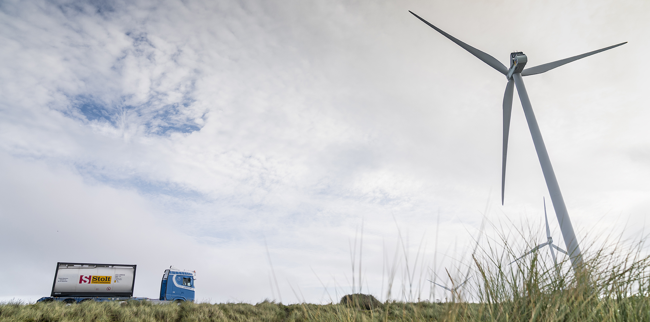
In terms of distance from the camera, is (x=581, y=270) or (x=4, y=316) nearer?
(x=581, y=270)

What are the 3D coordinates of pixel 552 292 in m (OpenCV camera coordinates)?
(3.24, 1.87, 4.57)

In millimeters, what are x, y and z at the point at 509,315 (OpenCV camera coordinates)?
(2427, 2026, 4227)

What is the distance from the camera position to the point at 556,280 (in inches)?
185

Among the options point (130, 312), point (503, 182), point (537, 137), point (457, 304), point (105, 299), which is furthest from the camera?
point (105, 299)

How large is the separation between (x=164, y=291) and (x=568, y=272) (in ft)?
103

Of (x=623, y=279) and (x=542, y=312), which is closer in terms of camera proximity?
(x=542, y=312)

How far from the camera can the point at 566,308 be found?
4043 millimetres

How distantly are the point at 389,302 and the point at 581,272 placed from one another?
2967mm

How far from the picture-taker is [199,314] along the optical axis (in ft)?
68.8

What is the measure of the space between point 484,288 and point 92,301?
27.6 m

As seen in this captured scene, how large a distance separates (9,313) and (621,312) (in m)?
24.5

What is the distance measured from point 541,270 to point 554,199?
23.9ft

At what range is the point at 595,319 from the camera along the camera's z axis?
4.12m

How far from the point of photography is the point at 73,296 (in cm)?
2653

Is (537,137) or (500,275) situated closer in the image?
(500,275)

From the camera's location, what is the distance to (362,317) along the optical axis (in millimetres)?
5551

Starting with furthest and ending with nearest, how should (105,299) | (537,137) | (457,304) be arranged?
1. (105,299)
2. (537,137)
3. (457,304)

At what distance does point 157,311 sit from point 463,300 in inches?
890

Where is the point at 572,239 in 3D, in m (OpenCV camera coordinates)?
(5.14, 1.62, 6.65)

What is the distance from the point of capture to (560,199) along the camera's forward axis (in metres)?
10.7

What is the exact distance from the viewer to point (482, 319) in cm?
460

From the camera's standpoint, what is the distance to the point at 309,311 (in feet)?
18.2
